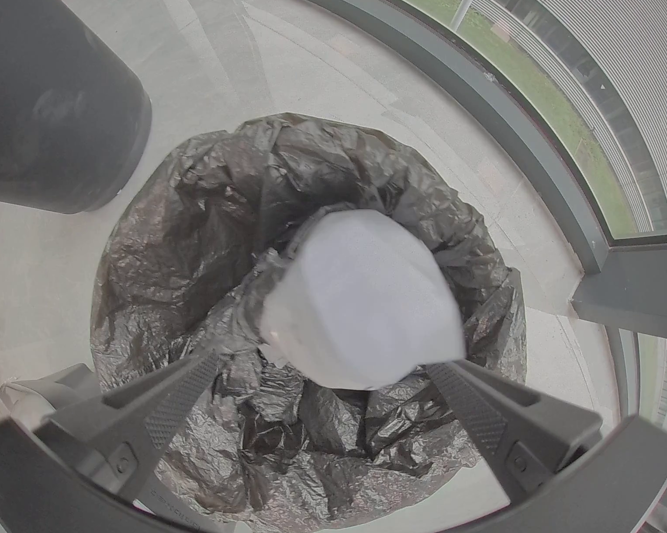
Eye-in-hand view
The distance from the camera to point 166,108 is 30.4cm.
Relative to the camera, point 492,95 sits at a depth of 27.8cm.
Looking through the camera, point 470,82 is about 27.6cm away.
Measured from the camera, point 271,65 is 30.7cm away.
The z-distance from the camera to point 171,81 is 30.0cm.
